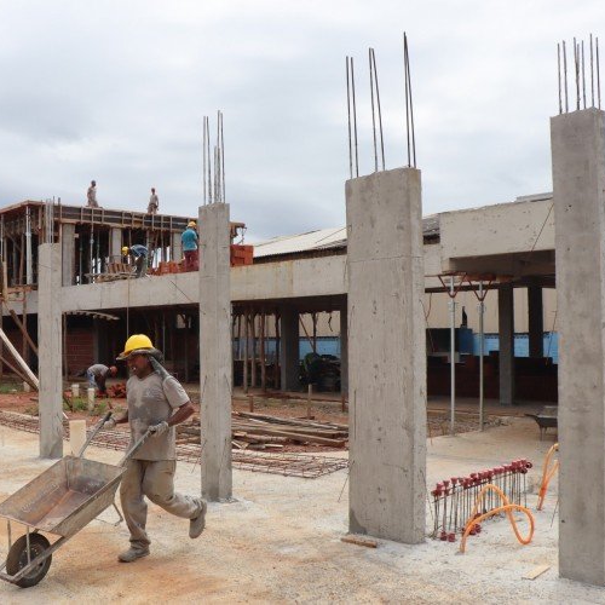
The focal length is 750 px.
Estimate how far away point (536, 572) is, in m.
5.980
